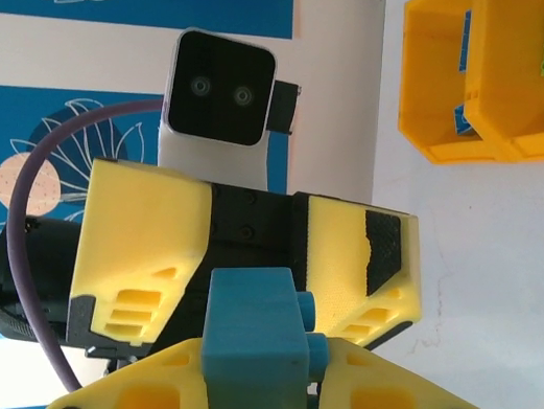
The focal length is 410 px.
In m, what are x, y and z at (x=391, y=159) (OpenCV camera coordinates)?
(0.183, -0.069, 0.640)

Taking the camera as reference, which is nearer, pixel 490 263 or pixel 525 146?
pixel 525 146

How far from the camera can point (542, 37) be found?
358 mm

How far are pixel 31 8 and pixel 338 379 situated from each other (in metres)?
0.745

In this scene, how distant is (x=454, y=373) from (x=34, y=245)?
478 millimetres

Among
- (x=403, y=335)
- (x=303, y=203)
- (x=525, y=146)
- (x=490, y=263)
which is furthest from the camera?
(x=403, y=335)

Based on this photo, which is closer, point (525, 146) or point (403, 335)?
point (525, 146)

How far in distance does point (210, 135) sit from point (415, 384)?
5.08 inches

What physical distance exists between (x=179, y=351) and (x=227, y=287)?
1.8 cm

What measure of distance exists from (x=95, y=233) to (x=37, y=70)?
2.186ft

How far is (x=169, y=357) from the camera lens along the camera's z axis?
0.080 m

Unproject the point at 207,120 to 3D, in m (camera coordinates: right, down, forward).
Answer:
(-0.027, -0.035, 0.172)

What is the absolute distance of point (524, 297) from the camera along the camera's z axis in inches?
15.55

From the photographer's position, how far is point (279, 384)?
0.070 metres

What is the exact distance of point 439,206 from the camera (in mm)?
524

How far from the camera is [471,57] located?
361 millimetres

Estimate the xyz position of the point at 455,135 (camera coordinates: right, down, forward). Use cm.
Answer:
(21.1, -7.9, 47.8)

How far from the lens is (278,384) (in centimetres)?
7.0

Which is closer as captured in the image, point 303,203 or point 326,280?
point 326,280

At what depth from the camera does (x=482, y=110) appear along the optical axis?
13.79 inches

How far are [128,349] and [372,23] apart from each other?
0.767 m

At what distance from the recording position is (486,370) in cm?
43.9

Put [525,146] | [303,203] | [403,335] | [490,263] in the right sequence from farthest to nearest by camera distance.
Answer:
[403,335] > [490,263] > [525,146] > [303,203]
